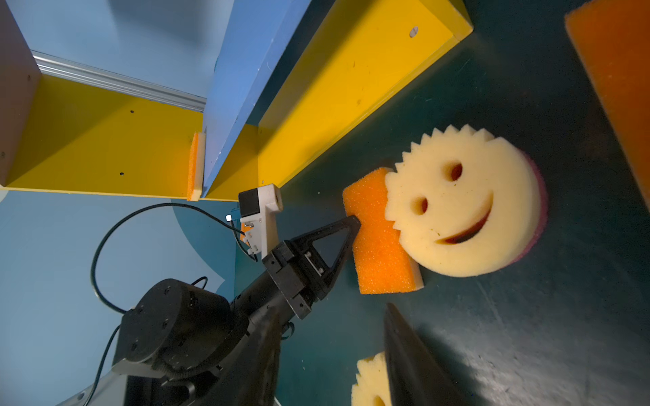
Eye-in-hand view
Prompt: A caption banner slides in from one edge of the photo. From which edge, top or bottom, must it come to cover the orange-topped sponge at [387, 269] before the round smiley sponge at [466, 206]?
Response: bottom

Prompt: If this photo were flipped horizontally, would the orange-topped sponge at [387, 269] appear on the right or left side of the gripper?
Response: left

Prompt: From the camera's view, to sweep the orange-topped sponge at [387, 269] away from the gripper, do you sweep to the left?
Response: no

